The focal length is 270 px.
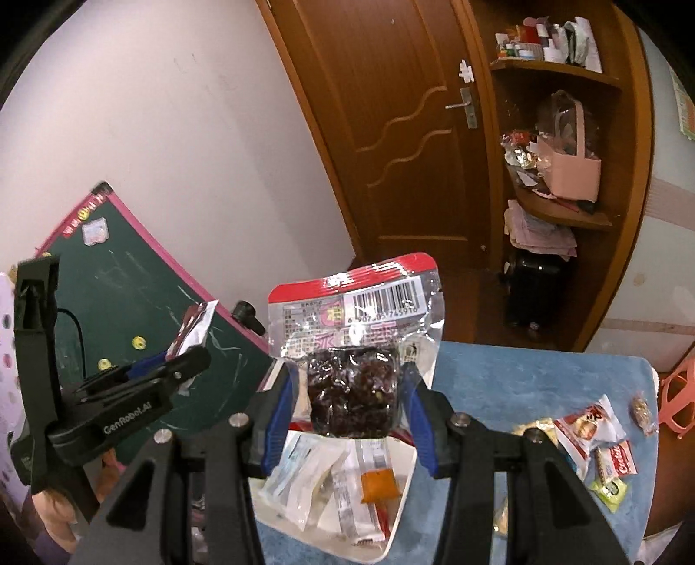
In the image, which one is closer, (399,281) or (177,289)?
(399,281)

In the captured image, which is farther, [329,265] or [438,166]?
[329,265]

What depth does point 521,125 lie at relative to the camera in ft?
2.470

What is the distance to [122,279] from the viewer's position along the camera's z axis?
0.437m

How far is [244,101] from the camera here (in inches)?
31.08

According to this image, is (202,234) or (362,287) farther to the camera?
(202,234)

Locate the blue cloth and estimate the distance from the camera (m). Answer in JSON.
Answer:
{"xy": [521, 383], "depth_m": 0.340}

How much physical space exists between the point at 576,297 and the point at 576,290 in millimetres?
28

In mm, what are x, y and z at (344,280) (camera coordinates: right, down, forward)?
(-2, -9, 135)

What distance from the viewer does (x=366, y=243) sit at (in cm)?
165.1

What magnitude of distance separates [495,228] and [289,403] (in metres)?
1.398

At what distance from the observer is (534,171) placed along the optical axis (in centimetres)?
69.3

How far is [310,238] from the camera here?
4.229 feet

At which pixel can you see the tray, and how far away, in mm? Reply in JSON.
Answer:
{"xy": [406, 487], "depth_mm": 235}

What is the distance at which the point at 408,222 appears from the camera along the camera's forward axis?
1.418 m

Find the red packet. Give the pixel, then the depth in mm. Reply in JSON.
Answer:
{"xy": [198, 324], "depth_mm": 191}

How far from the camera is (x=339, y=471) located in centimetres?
29.9

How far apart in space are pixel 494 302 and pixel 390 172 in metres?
0.856

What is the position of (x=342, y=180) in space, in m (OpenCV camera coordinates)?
(-0.032, -0.655, 1.370)

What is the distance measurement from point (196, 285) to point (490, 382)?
648 mm
